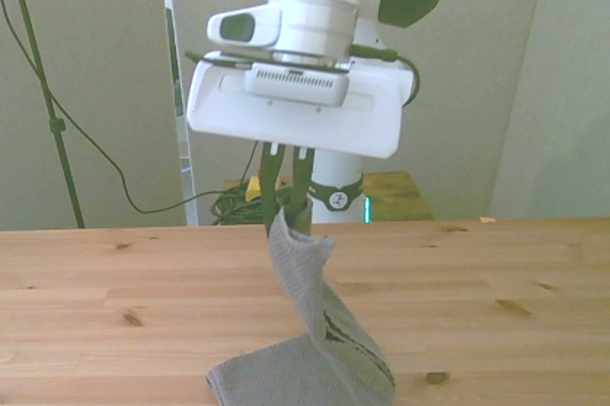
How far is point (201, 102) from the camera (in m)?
0.526
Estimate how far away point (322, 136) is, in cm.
52.1
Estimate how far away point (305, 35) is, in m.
0.475
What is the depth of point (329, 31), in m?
0.477
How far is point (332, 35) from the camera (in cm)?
48.0
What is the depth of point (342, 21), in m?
0.480
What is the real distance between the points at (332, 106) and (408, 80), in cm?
7.3
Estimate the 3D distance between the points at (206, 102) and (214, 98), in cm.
0.9
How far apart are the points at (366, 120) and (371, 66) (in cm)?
4.6
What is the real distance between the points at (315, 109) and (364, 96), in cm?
4.6
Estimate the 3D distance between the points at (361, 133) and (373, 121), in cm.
1.4
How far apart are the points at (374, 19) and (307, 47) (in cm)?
14.6
